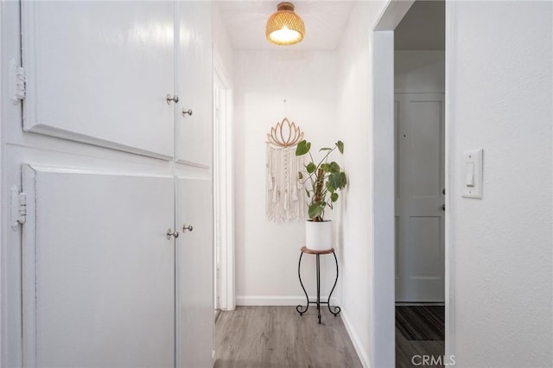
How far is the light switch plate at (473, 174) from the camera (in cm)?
83.6
